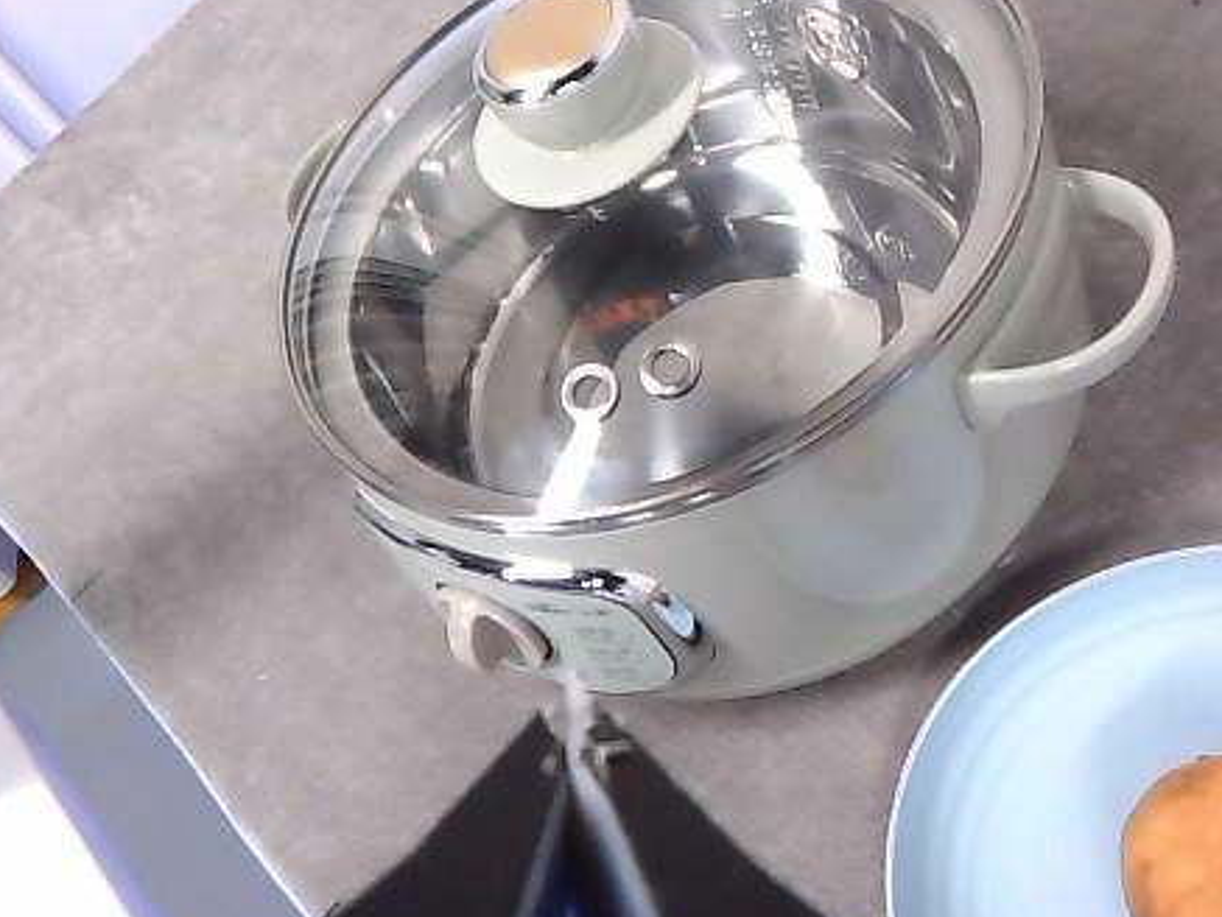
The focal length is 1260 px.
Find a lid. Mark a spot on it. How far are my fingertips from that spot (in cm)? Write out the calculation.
Where the fingertips would meet: at (574, 739), depth ~ 13.4 cm
Lid: at (666, 222), depth ~ 48.7 cm
Ahead = object depth - fingertip depth = 48.7 - 13.4 = 35.3 cm
Right of the fingertips ~ 3.5 cm
Down from the fingertips ~ -13.2 cm
Distance = sqrt(ahead**2 + right**2 + down**2) = sqrt(35.3**2 + 3.5**2 + (-13.2)**2) = 37.8 cm
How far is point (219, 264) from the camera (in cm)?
66.3
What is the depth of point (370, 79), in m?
0.694
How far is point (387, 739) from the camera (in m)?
0.475
